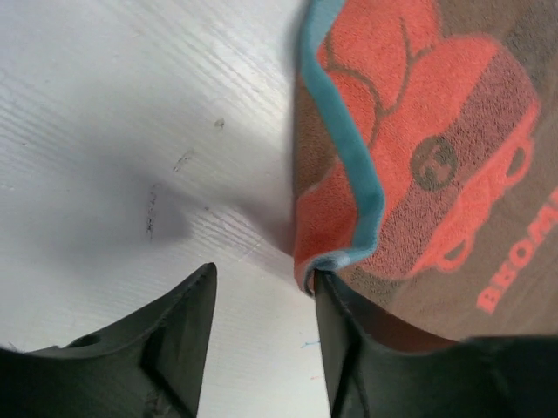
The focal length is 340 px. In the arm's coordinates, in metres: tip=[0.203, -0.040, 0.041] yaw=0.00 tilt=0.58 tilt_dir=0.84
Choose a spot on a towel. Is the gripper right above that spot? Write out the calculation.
Towel: at (427, 158)
Going straight down, the gripper lands at: (243, 236)
Gap right in the image ≈ 0.120 m
Gap up in the image ≈ 0.028 m
Image right, in the arm's axes = (cos(yaw), sin(yaw)) = (cos(0.00), sin(0.00)) = (1.000, 0.000)
Image up, in the arm's axes = (-sin(yaw), cos(yaw)) = (0.000, 1.000)
Move = gap right × image right + gap up × image up = 0.120 × (1.000, 0.000) + 0.028 × (0.000, 1.000) = (0.120, 0.028) m
Goal = tip + move = (0.203, -0.040) + (0.120, 0.028) = (0.323, -0.012) m
Distance to move = √(0.120² + 0.028²) = 0.123 m
Lined up (within 0.02 m)? 0.123 ≥ 0.02, so no
